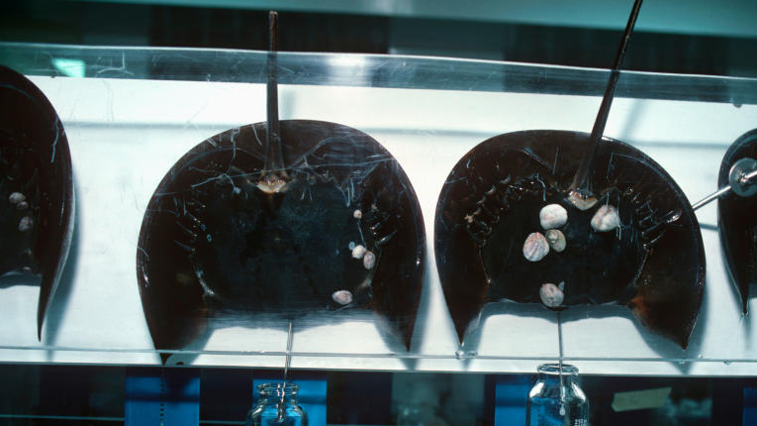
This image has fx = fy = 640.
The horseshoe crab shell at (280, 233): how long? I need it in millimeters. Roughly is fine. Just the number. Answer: 246
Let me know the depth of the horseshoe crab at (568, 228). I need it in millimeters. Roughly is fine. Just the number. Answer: 563
